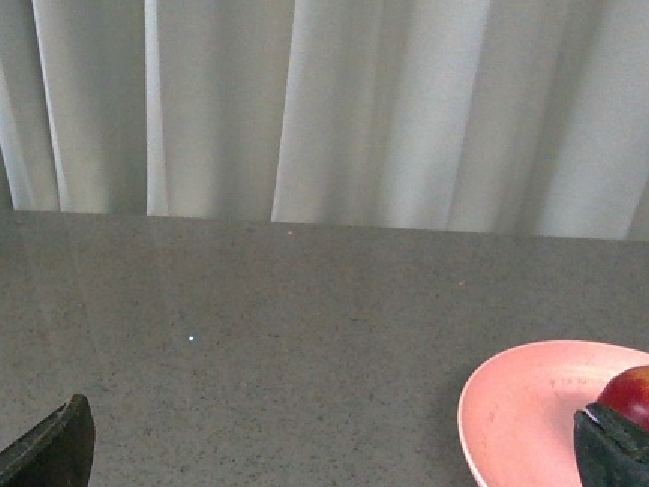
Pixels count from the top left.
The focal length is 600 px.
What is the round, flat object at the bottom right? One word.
Plate
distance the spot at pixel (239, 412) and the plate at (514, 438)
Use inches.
7.8 inches
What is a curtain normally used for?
Covering windows or blocking light
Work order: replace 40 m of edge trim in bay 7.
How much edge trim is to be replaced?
The work order calls for 40 m of edge trim.
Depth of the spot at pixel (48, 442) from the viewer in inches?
3.2 inches
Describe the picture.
A pink plate holding a red, round fruit sits on a speckled grey surface in front of a pale curtain, with dark gripper fingers at the lower edges.
